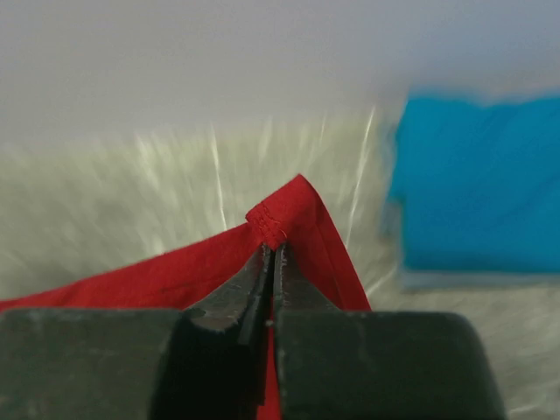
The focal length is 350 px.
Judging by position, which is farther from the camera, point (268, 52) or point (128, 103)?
point (128, 103)

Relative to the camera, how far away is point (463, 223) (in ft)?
1.228

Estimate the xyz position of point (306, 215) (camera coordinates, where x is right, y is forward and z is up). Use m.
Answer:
(0.008, 0.139, -0.003)

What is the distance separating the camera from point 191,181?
0.514 meters

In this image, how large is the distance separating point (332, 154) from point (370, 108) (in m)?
0.089

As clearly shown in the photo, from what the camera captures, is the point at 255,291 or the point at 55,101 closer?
the point at 255,291

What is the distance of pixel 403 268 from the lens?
39.3 cm

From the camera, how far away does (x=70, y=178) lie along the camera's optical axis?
1.807 feet

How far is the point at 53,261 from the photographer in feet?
1.642

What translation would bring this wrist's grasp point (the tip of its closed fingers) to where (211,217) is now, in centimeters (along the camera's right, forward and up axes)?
(-10.2, 33.9, 0.5)

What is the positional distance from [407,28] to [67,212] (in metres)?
0.535

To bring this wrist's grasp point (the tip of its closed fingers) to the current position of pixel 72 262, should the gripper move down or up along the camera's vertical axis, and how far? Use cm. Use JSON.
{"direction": "down", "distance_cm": 6.0}

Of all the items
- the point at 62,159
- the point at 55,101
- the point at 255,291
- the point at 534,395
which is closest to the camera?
the point at 255,291

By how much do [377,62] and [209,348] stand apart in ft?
1.423

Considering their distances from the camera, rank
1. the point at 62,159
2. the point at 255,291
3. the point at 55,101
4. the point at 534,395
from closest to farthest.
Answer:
the point at 255,291
the point at 534,395
the point at 55,101
the point at 62,159

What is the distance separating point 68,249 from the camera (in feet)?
1.652

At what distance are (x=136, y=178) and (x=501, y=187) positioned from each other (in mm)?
498

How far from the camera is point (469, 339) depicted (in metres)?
0.032

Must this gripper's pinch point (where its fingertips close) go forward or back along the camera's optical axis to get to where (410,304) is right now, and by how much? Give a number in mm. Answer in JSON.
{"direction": "forward", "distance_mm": 259}

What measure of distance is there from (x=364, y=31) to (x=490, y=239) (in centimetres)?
26.2

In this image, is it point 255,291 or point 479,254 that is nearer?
point 255,291

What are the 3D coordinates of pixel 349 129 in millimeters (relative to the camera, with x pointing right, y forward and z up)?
(92, 507, 117)

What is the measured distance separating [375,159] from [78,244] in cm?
45.0

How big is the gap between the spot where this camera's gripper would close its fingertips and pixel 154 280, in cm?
5.9

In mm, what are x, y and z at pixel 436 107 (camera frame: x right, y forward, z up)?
(186, 427, 126)

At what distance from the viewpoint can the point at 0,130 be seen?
0.533 meters

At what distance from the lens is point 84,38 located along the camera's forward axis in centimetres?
37.2
